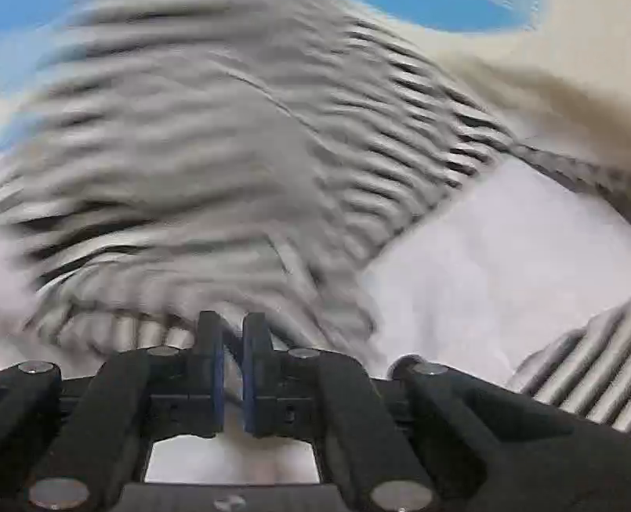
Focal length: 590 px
Which is farther away in this picture, the spot at (603, 132) or the spot at (257, 393)?
A) the spot at (257, 393) B) the spot at (603, 132)
Answer:
B
Find the distance between the spot at (480, 65) and the camera.
A) 46.2 cm B) 76.9 cm
Answer:
A
Could you estimate how far the spot at (397, 479) is from the camera?
A) 3.7 cm B) 6.7 cm C) 2.0 cm
Answer:
B
